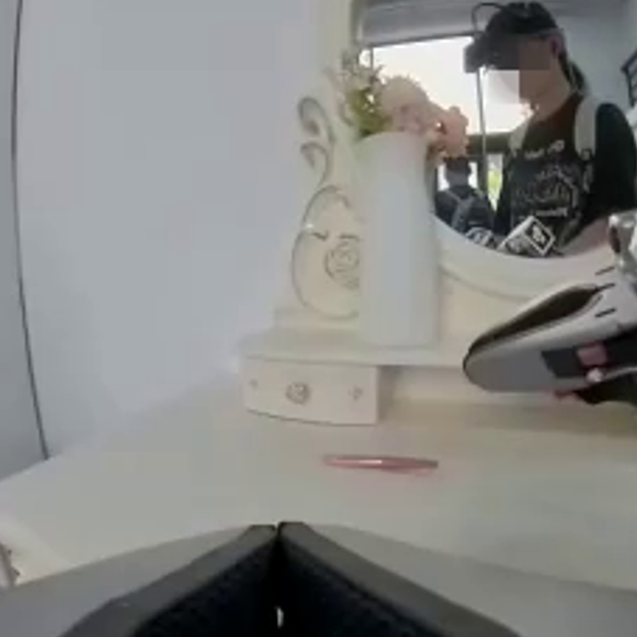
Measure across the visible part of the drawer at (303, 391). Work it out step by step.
Actual size ≈ 16.4 cm
Edges: (243, 387), (378, 396)
Apparent size = sqrt((378 - 243)^2 + (396 - 387)^2) = 135 px
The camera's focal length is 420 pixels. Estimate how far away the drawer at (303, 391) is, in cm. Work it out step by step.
Depth = focal length * actual size / apparent size = 420 * 16.4 / 135 = 51.0 cm
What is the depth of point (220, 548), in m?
0.09
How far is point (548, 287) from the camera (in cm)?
45.8
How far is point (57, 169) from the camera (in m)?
0.83
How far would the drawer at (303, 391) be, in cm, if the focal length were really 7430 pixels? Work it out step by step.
Depth = focal length * actual size / apparent size = 7430 * 16.4 / 135 = 902.6 cm
